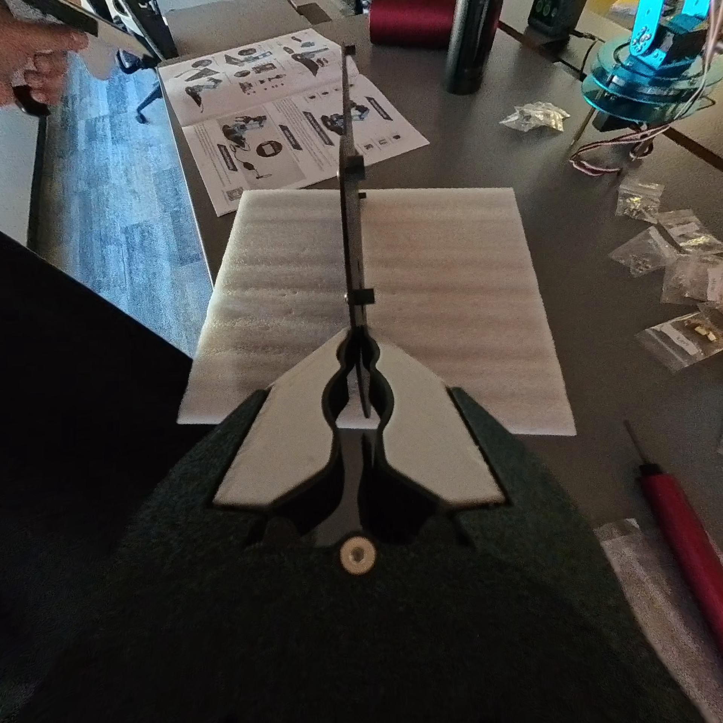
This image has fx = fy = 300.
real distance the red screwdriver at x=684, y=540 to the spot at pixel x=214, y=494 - 27cm
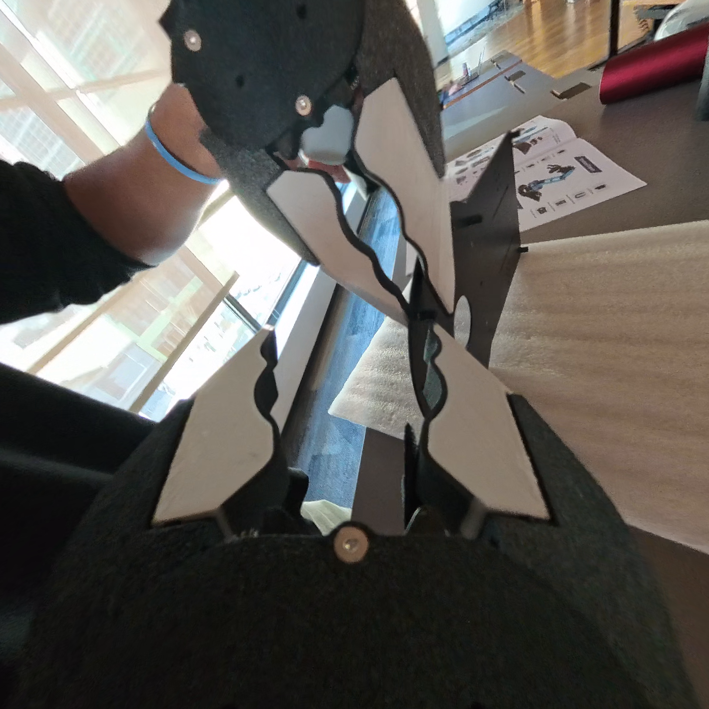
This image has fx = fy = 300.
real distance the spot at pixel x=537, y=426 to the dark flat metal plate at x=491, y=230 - 22cm
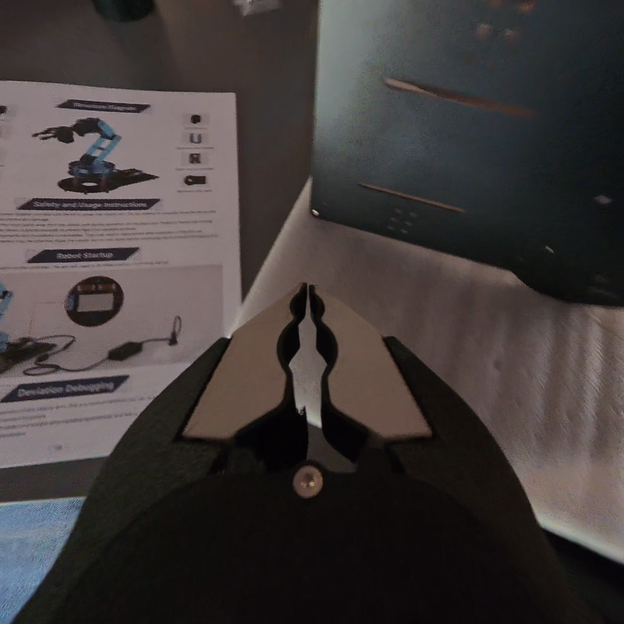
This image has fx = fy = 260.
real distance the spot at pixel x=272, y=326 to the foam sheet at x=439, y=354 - 13cm
